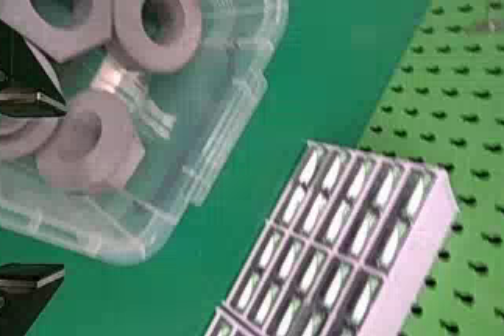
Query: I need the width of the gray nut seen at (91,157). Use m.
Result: 0.074
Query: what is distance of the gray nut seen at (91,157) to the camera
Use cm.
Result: 29.1
